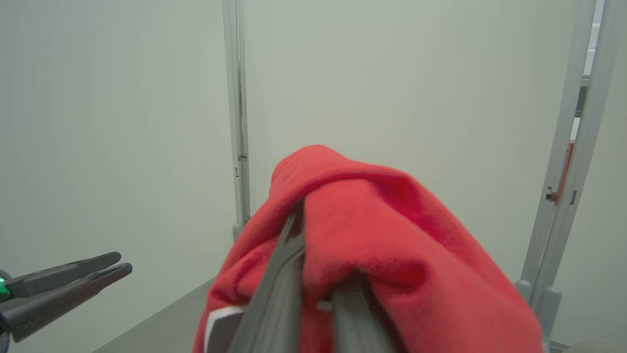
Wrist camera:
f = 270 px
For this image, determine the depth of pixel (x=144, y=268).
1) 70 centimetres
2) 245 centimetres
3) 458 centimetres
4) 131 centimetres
1) 70 centimetres
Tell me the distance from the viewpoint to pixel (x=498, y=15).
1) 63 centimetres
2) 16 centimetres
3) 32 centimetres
1) 63 centimetres
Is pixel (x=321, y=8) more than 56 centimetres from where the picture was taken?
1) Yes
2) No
1) Yes
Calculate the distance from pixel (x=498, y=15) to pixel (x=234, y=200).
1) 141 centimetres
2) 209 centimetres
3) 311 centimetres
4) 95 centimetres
4) 95 centimetres
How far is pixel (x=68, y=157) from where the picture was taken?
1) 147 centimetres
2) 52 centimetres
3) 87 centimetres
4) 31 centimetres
2) 52 centimetres
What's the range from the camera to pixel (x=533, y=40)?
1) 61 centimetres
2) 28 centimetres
1) 61 centimetres
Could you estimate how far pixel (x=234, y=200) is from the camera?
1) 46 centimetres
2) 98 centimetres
2) 98 centimetres
